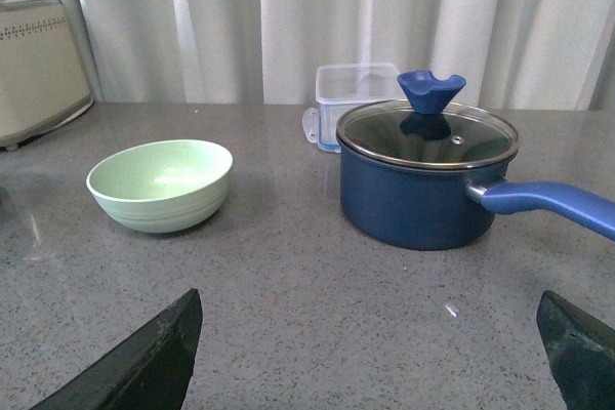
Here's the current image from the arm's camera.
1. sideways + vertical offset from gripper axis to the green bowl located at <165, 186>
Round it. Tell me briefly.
You'd move 19 centimeters left and 13 centimeters down.
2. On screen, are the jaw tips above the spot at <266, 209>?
No.
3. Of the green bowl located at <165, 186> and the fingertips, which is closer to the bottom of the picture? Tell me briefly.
The fingertips are closer to the bottom edge than the green bowl located at <165, 186>.
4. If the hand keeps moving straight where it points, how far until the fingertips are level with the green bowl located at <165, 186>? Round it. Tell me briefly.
Roughly 33 centimeters.
